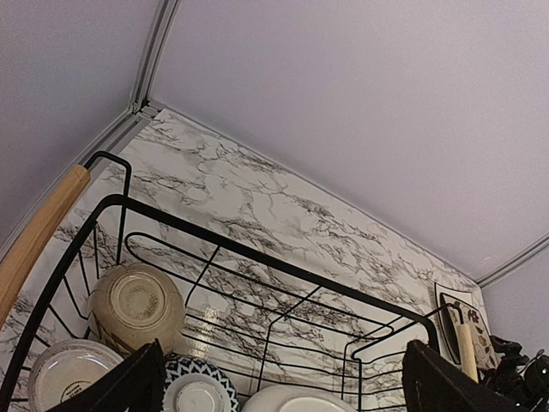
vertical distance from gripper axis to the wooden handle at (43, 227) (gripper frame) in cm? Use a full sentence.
To line the gripper up with the wooden handle at (43, 227) in its own frame, it must move 2.0 cm up.
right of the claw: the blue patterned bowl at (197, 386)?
nope
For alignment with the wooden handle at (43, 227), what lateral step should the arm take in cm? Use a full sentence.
To be in line with the wooden handle at (43, 227), the fingertips should slide 15.0 cm left.
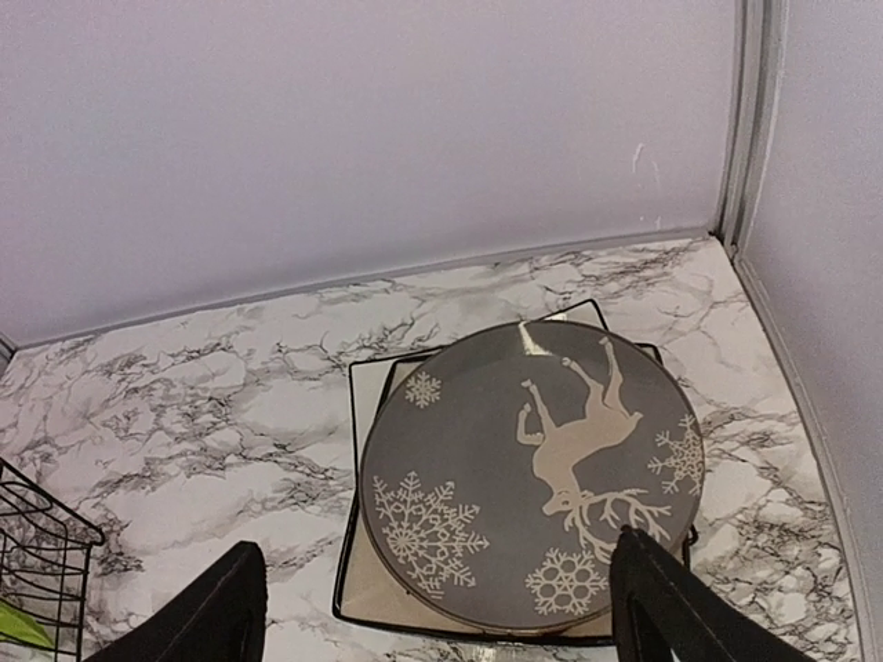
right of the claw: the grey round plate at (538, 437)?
yep
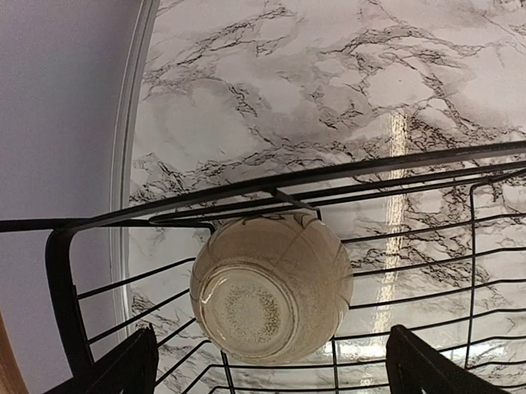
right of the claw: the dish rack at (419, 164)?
yep
